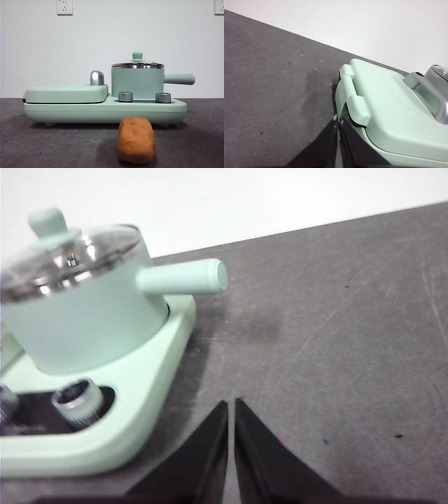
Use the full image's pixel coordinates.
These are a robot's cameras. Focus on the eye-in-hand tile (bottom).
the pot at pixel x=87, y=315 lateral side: left
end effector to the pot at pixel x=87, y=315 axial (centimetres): 15.9
